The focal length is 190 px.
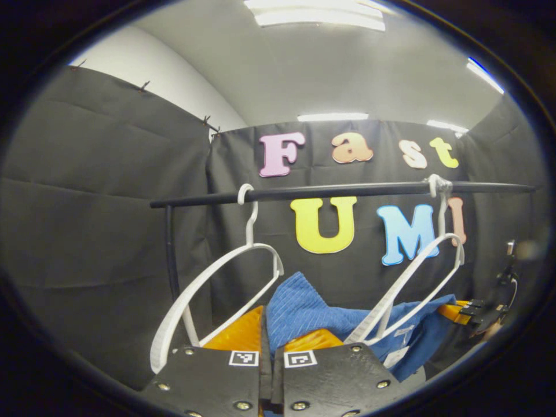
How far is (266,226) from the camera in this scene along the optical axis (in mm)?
933

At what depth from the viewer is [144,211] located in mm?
699

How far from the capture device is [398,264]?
2.272 ft

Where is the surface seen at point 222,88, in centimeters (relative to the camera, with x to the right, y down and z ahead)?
(-69.3, -179.5, 186.3)

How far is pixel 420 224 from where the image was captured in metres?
0.719

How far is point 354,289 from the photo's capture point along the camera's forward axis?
713 mm

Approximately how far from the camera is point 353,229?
827 millimetres

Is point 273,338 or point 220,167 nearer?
point 273,338

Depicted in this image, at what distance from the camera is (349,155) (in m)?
0.960

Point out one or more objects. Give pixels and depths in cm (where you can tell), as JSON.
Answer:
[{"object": "rail", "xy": [337, 191], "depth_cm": 22.4}, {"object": "blue garment", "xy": [303, 313]}]

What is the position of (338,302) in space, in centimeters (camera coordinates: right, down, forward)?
(28.3, 48.1, 71.4)

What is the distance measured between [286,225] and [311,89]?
2.185m

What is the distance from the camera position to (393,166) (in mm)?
858

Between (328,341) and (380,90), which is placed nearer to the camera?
(328,341)

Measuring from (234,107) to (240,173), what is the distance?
77.85 inches

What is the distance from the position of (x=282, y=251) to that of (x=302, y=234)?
0.133 metres

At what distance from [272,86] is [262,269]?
2386mm

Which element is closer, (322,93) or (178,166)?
(178,166)
